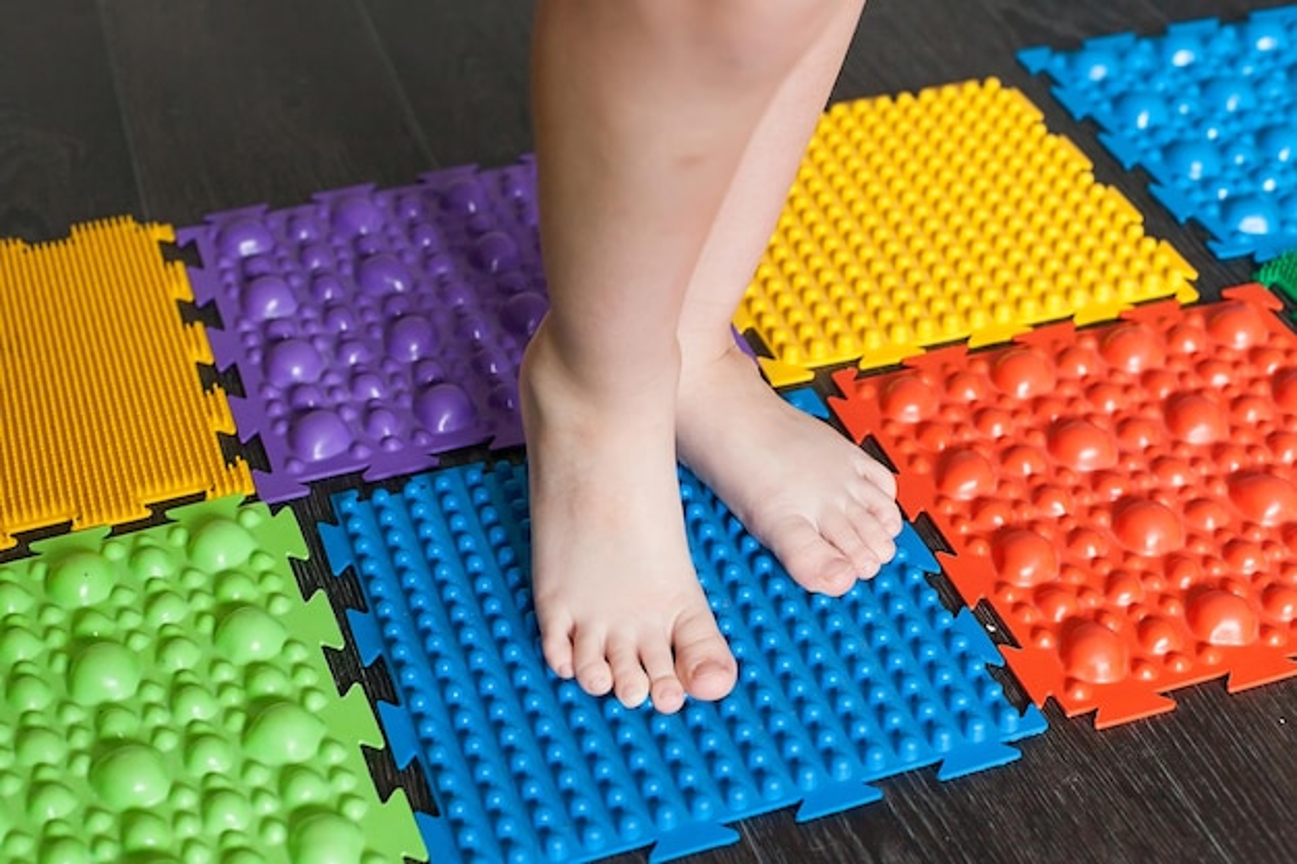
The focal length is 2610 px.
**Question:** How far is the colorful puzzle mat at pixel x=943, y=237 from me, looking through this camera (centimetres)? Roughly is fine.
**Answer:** 135 centimetres

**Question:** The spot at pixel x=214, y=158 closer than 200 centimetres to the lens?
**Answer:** yes

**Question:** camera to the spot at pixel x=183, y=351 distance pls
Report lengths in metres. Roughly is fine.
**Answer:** 1.26 metres

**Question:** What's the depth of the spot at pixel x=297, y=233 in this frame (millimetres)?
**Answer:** 1345 millimetres

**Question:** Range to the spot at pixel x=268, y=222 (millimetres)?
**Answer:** 1353 millimetres

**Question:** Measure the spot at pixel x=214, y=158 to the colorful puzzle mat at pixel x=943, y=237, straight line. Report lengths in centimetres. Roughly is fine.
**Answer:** 40 centimetres

